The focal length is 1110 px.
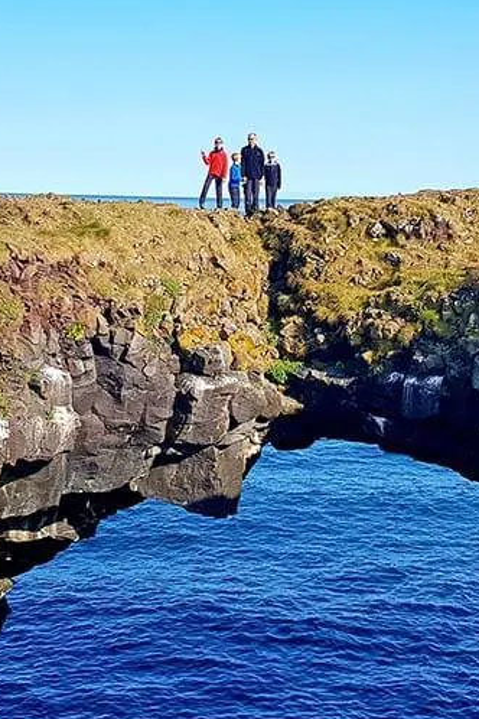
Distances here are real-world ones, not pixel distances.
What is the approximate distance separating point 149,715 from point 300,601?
13453mm

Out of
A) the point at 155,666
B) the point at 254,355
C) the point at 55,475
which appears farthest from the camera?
the point at 155,666

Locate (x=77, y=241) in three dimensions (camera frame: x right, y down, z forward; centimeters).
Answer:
(-553, -399, 3835)

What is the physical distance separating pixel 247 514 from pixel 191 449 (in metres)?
35.3

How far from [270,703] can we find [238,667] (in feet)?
12.4

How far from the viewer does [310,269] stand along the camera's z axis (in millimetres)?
47273

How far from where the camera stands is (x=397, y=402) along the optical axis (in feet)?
138

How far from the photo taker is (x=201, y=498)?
40199 mm

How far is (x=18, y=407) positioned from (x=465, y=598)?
34.6m

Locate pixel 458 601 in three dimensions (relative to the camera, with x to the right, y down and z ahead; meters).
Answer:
(11.72, 12.93, 58.85)

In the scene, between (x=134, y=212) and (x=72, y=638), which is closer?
(x=134, y=212)

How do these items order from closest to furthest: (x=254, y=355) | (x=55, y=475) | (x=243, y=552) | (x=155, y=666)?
1. (x=55, y=475)
2. (x=254, y=355)
3. (x=155, y=666)
4. (x=243, y=552)

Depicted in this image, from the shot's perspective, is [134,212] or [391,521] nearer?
[134,212]

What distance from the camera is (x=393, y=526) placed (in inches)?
2779

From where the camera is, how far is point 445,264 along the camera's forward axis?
47070 millimetres

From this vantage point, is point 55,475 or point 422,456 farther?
point 422,456

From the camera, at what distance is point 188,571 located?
63.4m

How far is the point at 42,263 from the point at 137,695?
22.3 metres

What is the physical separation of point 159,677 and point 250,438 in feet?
50.0

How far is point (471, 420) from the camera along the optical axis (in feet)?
136

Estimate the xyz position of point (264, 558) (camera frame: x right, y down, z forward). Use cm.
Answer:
(149, 1169, 6498)

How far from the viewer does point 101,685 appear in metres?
49.9

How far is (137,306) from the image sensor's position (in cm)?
3686
